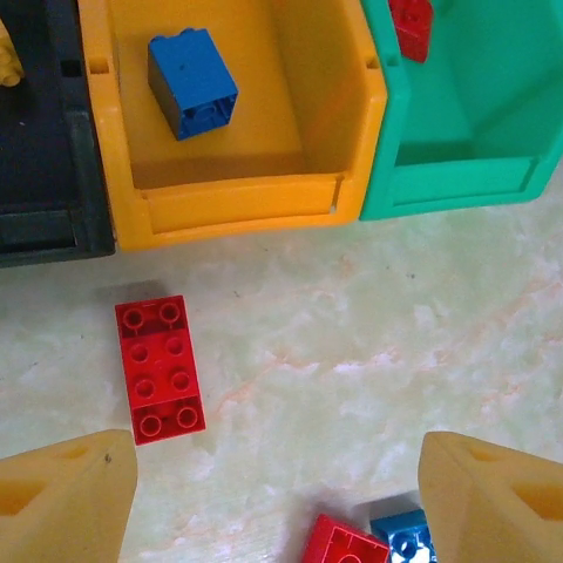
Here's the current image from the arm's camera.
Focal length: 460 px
How far do the arm's fingertips sit from the orange bin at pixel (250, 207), in cm? Tell me briefly.
Answer:
Something like 13.7 centimetres.
Quick one: lateral offset from the jaws to the red brick, in cm? Tell me briefly.
Answer:
Should be 5.4 centimetres left.
What forward distance along the gripper's axis separates the fingertips from the red brick, in cm? Tell me briefly.
Answer:
9.4 centimetres ahead.
